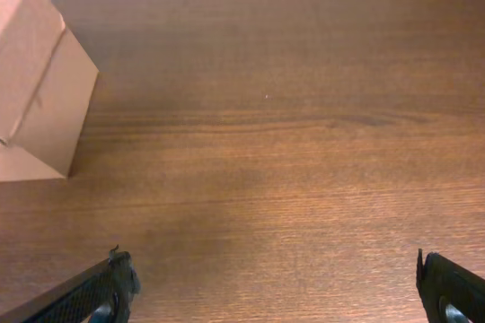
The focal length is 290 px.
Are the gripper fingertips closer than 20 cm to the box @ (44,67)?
nope
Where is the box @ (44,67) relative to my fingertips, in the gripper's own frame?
19.6 cm to the left, then 4.2 cm up, then 17.8 cm forward
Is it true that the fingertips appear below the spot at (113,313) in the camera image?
nope
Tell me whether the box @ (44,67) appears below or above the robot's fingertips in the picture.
above
